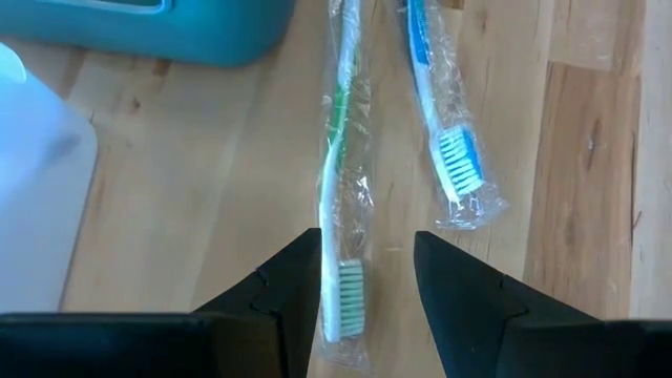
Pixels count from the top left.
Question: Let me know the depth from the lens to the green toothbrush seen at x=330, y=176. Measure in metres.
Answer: 0.146

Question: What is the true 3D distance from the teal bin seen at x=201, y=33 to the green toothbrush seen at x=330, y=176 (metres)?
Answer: 0.074

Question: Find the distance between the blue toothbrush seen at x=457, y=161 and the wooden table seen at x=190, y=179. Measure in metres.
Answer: 0.117

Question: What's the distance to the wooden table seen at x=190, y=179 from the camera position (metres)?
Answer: 0.154

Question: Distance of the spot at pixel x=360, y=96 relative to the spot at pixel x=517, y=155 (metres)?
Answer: 0.077

